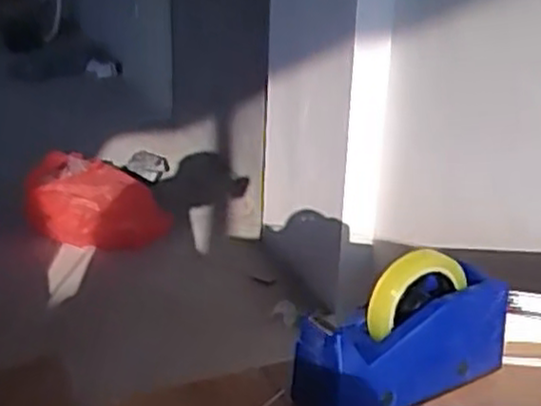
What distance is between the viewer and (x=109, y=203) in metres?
2.07

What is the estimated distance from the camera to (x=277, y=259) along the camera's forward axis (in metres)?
2.05

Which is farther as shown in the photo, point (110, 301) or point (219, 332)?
point (110, 301)

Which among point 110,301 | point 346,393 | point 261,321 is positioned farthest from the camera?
point 110,301

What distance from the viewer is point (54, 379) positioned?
3.847 feet

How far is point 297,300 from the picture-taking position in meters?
1.82

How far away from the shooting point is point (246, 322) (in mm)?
1783

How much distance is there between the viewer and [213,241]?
2.18 meters

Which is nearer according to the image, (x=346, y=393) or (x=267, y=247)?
(x=346, y=393)

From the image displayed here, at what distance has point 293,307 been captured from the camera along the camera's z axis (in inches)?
70.57

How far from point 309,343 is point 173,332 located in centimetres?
129.9

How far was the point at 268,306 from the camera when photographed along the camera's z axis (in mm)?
1811

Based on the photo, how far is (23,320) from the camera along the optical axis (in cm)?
215.8

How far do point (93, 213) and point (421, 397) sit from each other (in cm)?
155.2

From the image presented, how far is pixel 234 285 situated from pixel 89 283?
0.47m

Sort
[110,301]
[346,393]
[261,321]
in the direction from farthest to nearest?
[110,301] → [261,321] → [346,393]

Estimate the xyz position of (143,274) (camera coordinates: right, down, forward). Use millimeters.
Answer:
(-358, 200, 2073)

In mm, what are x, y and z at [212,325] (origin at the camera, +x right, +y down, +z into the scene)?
(-144, 305, 1832)

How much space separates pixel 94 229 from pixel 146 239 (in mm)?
155

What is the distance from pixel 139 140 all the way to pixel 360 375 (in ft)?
7.79

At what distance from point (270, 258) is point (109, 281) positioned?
468 millimetres

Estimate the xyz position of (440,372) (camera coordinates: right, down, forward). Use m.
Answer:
(0.149, 0.149, 0.649)
